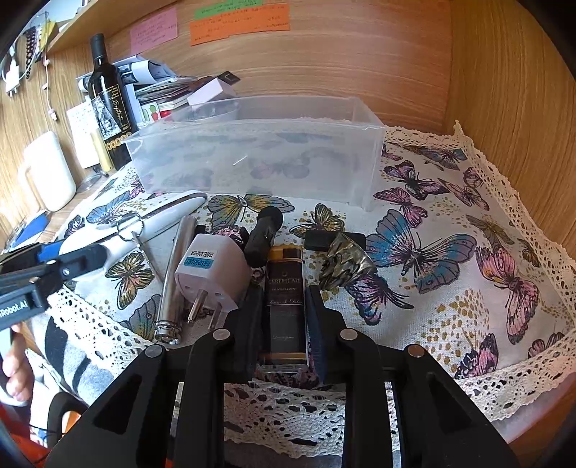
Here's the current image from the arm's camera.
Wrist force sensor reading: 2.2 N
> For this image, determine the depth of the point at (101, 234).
7.1 inches
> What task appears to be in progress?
Picking up an object from the table
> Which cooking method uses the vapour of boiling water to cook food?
Steaming
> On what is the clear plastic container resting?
The clear plastic container is resting on a patterned cloth covering the table.
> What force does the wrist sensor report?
The wrist sensor reports a force of 2.2 N.
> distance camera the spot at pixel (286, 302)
4.3 inches
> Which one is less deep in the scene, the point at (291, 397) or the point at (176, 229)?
the point at (291, 397)
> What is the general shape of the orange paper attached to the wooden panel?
Rectangular
